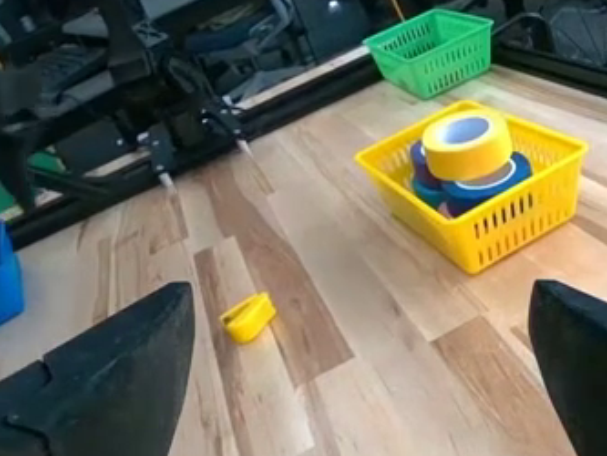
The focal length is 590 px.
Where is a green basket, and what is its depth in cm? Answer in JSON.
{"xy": [432, 53], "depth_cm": 66.3}
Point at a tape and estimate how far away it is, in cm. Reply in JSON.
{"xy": [463, 137], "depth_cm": 42.9}
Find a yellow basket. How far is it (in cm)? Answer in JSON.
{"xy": [476, 238], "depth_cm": 38.2}
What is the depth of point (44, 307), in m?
0.593
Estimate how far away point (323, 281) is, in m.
0.460
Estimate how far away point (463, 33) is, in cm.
72.2
